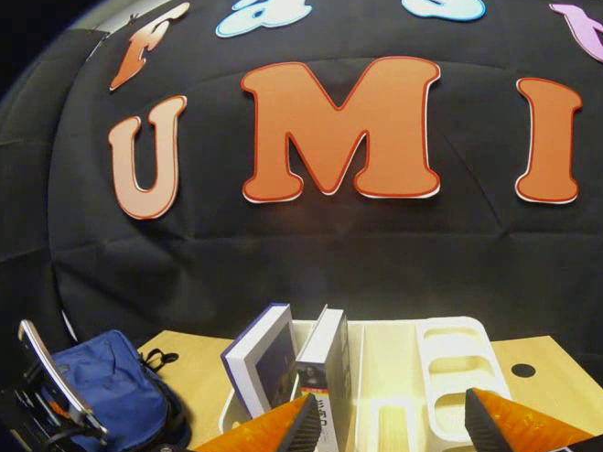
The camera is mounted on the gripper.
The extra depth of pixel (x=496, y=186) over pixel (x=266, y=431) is 33.6 cm.
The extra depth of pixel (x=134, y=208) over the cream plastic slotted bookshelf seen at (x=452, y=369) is 35.9 cm.
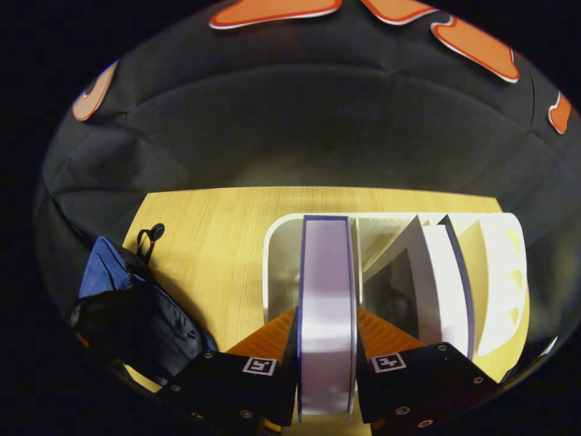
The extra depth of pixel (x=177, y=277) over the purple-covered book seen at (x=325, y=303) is 25.3 cm.
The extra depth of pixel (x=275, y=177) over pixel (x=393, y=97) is 23.7 cm.
